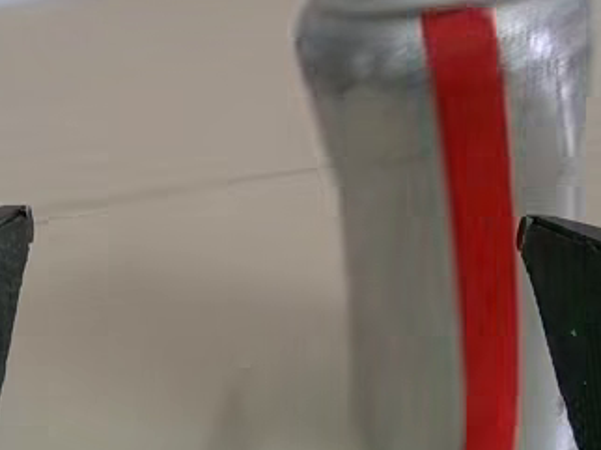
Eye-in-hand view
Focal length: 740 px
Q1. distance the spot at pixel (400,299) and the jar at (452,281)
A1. Close to 13 mm.

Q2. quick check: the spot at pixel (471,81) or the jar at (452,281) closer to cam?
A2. The spot at pixel (471,81) is in front.

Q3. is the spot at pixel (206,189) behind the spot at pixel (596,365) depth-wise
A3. Yes.

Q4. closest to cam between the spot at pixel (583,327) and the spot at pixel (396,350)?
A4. the spot at pixel (583,327)

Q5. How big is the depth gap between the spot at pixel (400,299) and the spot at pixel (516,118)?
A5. 24 mm more distance.

